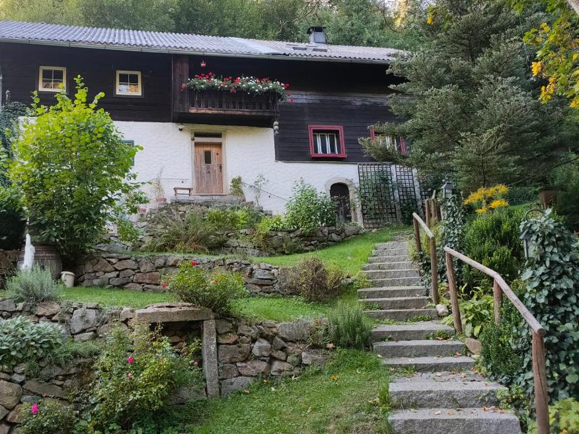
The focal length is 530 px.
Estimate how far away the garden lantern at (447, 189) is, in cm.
859.4
